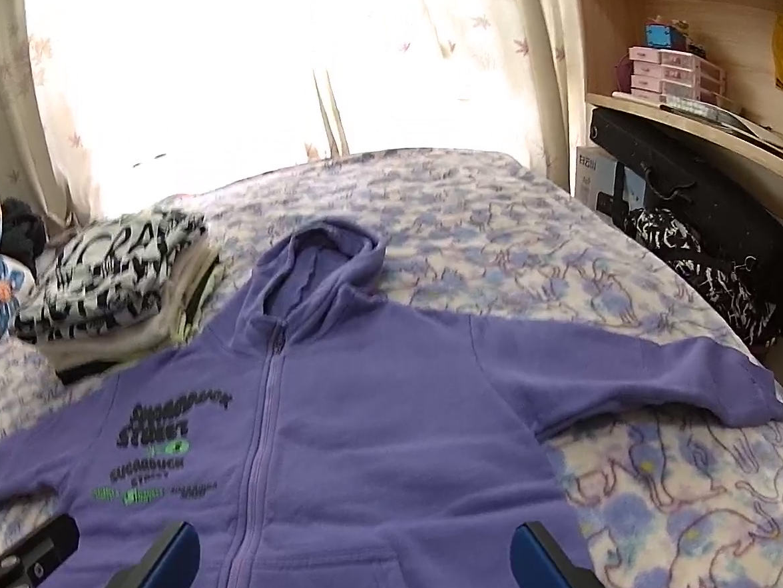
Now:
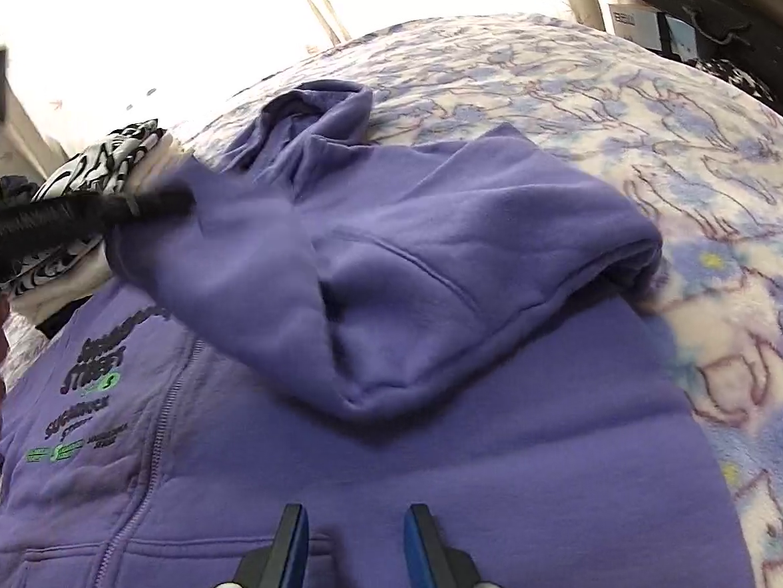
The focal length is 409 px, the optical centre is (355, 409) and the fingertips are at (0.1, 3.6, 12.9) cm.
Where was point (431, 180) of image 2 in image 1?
[436, 346]
